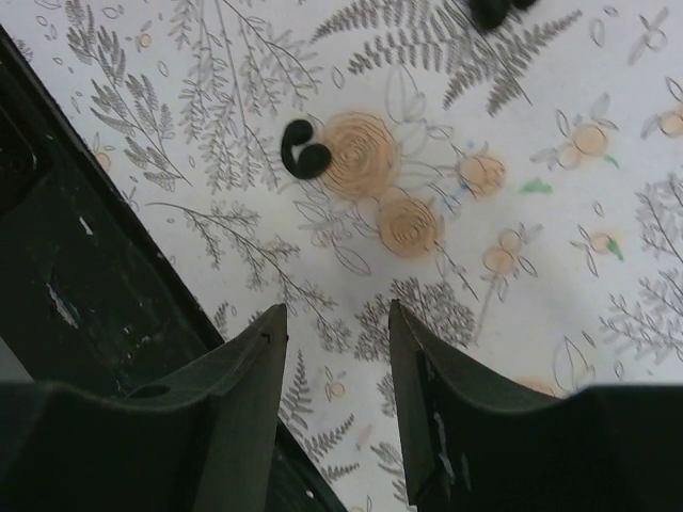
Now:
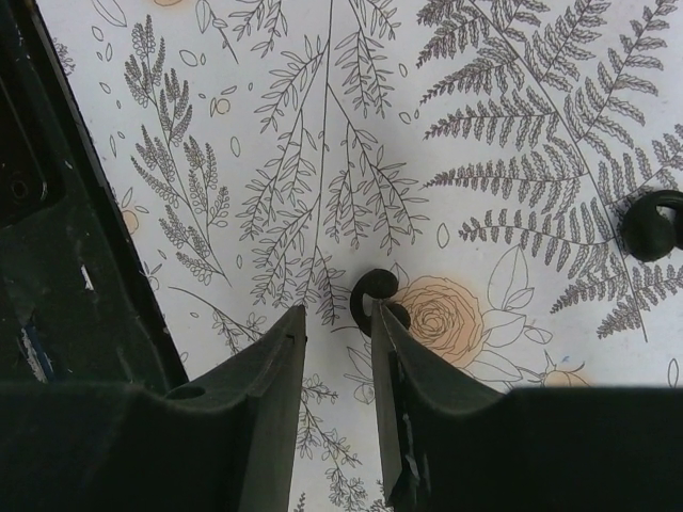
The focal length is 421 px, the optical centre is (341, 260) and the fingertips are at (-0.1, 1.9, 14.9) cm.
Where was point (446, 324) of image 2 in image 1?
[364, 151]
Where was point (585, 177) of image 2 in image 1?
out of view
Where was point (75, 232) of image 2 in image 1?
[67, 189]
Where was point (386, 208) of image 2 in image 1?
[288, 72]
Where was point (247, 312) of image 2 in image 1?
[209, 202]
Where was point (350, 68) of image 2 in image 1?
out of view
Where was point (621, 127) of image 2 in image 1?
out of view
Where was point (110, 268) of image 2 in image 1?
[100, 210]
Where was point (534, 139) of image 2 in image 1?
out of view
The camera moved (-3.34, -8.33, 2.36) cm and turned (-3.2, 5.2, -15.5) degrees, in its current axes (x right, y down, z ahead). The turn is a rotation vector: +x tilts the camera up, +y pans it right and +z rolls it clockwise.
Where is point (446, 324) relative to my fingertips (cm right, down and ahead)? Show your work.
In image 1: (364, 151)
Lens distortion: small
Corrected for the turn = (364, 151) rotated by (3.2, -5.2, 15.5) degrees = (358, 131)
Shift in y = 131 − 324 = -193 px
Pixels from centre = 131 − 260 = -129 px
Depth = (focal length × move down − pixels from centre × move ahead) / shift = (421 × (-8.33) − (-129) × 2.36) / (-193) = (-3506.93 − (-304.44)) / (-193) = -3202.49 / (-193) = 16.6 cm
Right of the camera = (x − centre x) × depth / focal length = (446 − 341) × 16.6 / 421 = 4.1 cm
Down from the camera = (y − centre y) × depth / focal length = (324 − 260) × 16.6 / 421 = 2.5 cm
From the fingertips = (right, down, depth) − fingertips = (4.1, 2.5, 16.6) − (-0.1, 1.9, 14.9) = (4.2, 0.6, 1.7) cm
Between the fingers? maybe
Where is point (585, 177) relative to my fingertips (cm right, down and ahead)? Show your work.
In image 1: out of view, so can't triangulate
Estimated depth ≈ 14.7 cm
Right of the camera = (x − centre x) × depth / focal length = (585 − 341) × 14.7 / 421 = 8.5 cm
Down from the camera = (y − centre y) × depth / focal length = (177 − 260) × 14.7 / 421 = -2.9 cm
From the fingertips = (right, down, depth) − fingertips = (8.5, -2.9, 14.7) − (-0.1, 1.9, 14.9) = (8.6, -4.8, -0.2) cm
Between the fingers? no
